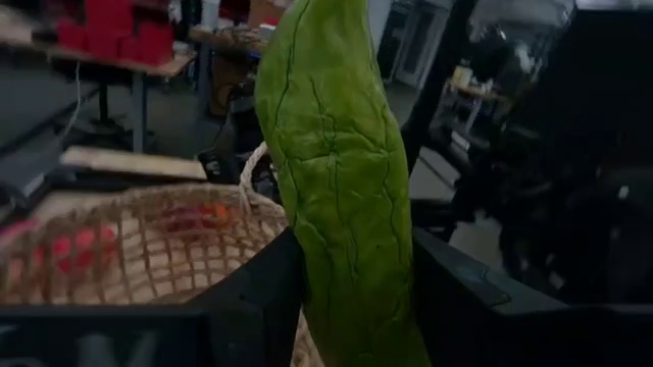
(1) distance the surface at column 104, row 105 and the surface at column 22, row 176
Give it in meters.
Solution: about 0.800 meters
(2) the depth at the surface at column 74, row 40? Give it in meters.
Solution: about 1.797 meters
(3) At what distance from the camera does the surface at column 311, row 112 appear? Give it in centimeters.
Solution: about 8.4 centimeters
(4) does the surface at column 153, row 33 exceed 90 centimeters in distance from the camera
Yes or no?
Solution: yes
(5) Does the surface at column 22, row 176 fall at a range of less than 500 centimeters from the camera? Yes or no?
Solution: yes
